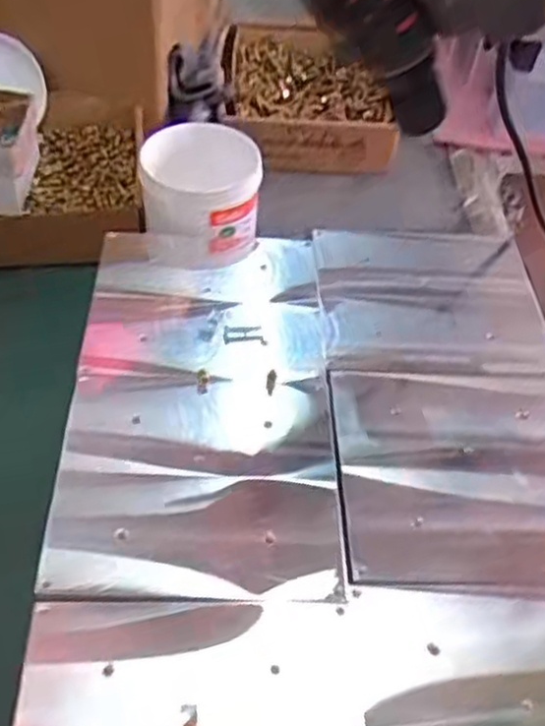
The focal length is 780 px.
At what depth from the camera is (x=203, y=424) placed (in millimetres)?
487

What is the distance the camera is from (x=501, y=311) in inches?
21.87

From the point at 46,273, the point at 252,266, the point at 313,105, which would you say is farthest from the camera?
the point at 313,105

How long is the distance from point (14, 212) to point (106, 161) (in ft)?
0.367

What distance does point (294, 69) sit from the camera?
2.834 ft

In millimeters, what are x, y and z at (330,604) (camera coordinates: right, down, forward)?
(29, 123, 397)

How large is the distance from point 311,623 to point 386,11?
308 mm

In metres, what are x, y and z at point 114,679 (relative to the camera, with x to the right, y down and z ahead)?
(-0.075, 0.150, 0.366)

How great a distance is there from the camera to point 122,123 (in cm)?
74.0

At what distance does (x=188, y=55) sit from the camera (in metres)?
0.737

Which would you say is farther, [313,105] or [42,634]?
[313,105]

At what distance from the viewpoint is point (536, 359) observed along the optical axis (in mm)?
531

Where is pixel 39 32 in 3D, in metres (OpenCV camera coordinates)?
(-0.230, -0.326, 0.771)

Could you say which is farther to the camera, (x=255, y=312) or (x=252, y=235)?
(x=252, y=235)

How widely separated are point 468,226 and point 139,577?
470 mm

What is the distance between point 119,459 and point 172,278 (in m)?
0.168

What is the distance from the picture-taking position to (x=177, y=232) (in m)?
0.599

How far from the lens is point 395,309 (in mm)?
554

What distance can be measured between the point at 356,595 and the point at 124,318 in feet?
0.796

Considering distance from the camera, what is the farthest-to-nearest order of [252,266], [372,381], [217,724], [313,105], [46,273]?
[313,105], [46,273], [252,266], [372,381], [217,724]

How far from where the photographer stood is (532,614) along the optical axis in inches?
15.96

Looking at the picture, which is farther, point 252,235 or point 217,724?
point 252,235

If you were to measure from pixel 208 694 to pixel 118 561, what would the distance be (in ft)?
0.268
